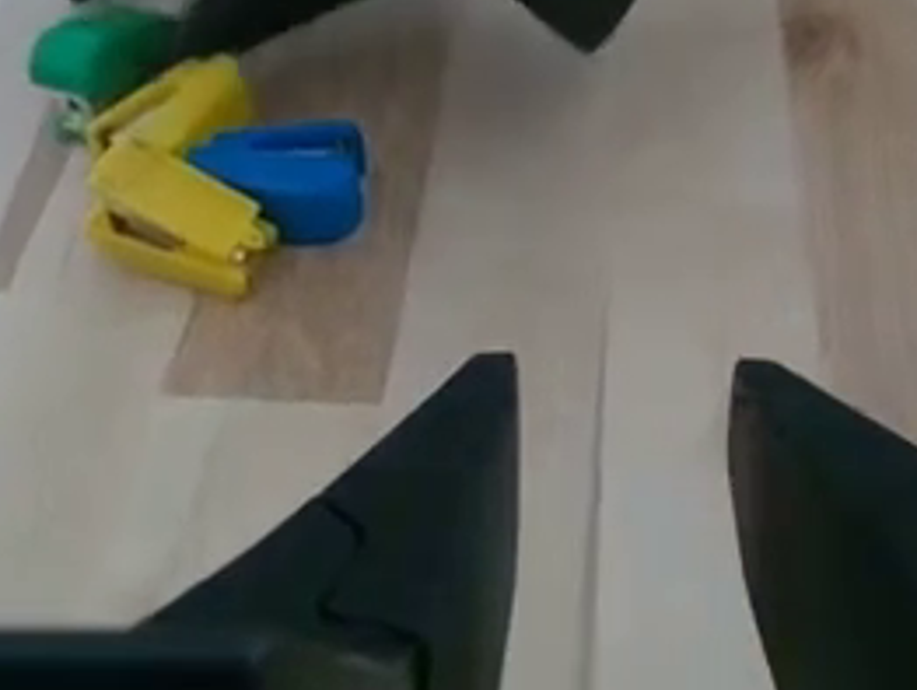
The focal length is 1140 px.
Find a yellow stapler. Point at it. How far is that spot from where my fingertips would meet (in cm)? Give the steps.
Where the fingertips would meet: at (631, 403), depth ≈ 10.9 cm
Yellow stapler: at (180, 225), depth ≈ 24.2 cm
Ahead = object depth − fingertip depth = 24.2 − 10.9 = 13.3 cm
Right of the fingertips ≈ -8.3 cm
Down from the fingertips ≈ -1.5 cm
Distance = √(ahead² + right² + down²) = √(13.3² + (-8.3)² + (-1.5)²) = 15.7 cm
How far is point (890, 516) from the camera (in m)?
0.07
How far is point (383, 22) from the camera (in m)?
0.31
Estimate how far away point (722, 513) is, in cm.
20.9
